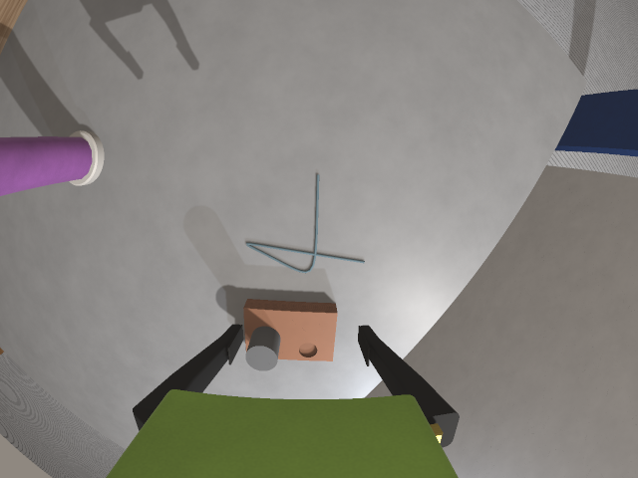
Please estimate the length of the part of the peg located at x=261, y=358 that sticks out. approx. 5.2 centimeters
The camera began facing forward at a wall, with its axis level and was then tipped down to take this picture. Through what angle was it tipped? approx. 75 deg
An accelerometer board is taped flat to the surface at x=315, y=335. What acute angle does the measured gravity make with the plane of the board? approx. 90 deg
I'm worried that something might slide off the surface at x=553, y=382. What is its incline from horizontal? approx. 90 deg
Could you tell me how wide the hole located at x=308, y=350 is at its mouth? approx. 2.8 centimeters
